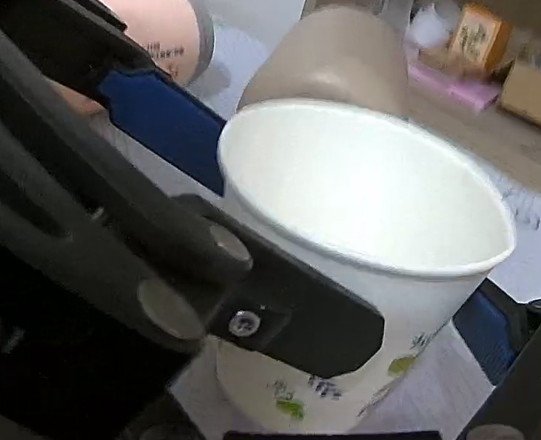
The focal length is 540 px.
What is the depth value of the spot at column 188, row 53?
The camera is 28.4 cm from the spot at column 188, row 53.
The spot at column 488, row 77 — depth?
I'd estimate 73.6 cm.
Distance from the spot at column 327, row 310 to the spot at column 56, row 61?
roughly 9.2 cm
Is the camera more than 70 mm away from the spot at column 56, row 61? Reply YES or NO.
YES.
